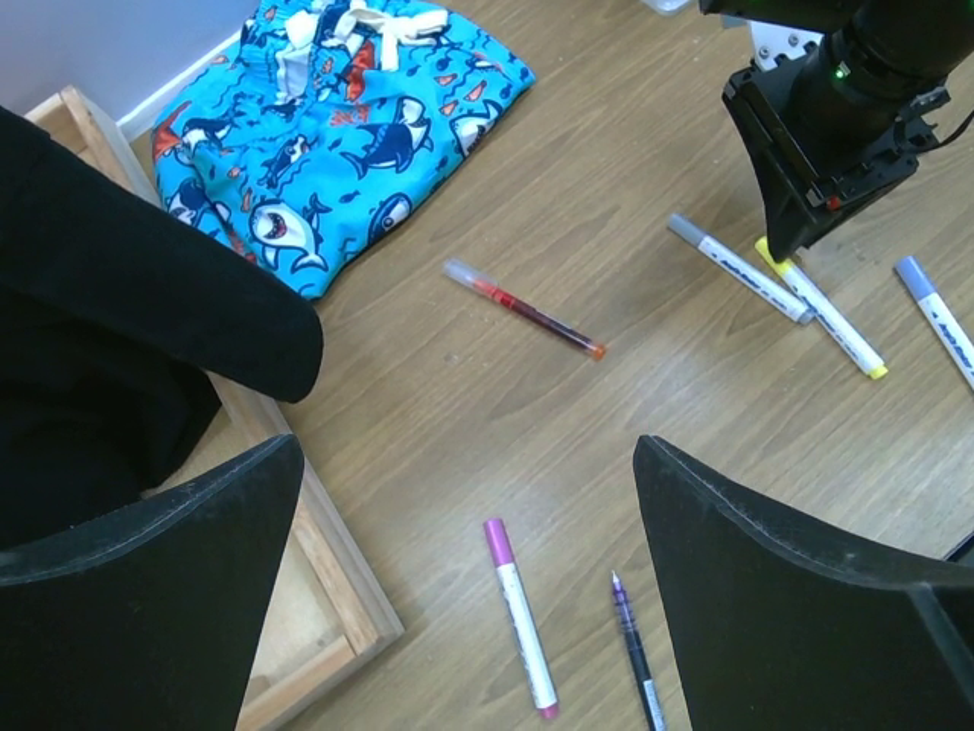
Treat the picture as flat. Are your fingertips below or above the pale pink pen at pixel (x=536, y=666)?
above
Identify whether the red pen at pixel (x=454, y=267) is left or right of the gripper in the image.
left
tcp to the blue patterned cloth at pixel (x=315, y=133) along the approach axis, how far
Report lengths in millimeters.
388 millimeters
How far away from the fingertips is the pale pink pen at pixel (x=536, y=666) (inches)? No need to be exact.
11 inches
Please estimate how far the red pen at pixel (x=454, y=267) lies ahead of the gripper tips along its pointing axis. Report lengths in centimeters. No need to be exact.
28 centimeters
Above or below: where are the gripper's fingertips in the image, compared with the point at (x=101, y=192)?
below
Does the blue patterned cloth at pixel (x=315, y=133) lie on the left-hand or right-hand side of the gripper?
left
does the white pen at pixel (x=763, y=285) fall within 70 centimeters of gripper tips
yes
